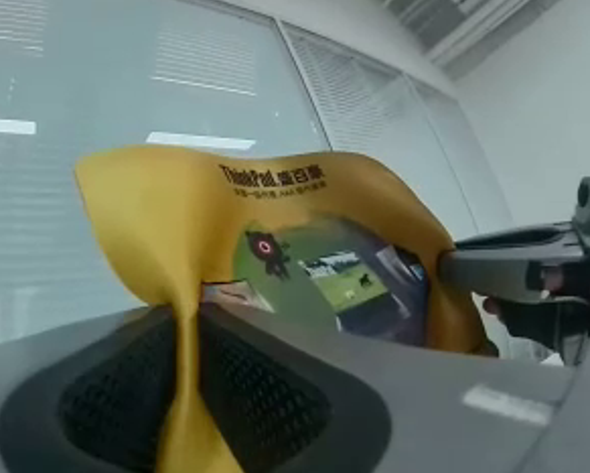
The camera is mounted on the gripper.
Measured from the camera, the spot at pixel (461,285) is 228 millimeters away.
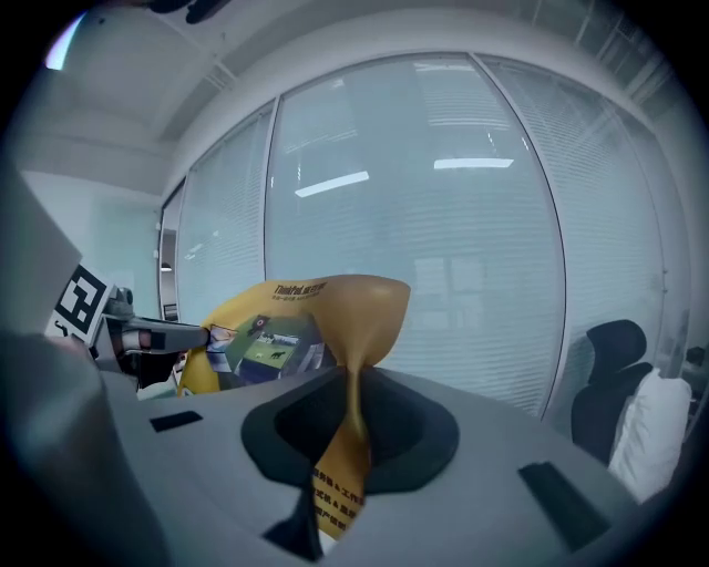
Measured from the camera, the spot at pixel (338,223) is 516 millimeters away.
